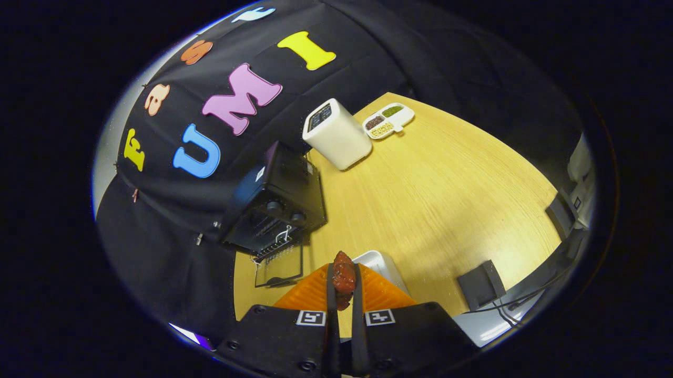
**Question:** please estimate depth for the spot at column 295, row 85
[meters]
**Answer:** 0.607

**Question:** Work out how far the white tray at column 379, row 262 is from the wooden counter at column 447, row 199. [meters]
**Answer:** 0.170

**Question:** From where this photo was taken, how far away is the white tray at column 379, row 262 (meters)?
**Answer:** 0.244

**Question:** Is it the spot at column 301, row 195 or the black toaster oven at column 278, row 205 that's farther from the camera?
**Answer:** spot at column 301, row 195

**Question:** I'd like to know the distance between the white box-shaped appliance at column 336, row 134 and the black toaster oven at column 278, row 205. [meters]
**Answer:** 0.227

